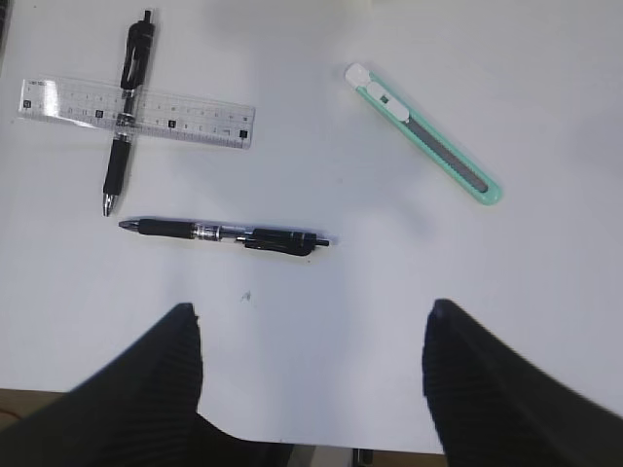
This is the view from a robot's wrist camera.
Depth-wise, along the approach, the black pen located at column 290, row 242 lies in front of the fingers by 181mm.
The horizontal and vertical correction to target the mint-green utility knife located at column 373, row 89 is 46mm right and 19mm up.
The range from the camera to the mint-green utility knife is 309mm.
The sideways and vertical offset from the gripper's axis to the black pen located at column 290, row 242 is 9mm left and 75mm down.
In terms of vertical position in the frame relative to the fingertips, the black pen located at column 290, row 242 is further up.
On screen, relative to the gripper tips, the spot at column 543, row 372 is lower.
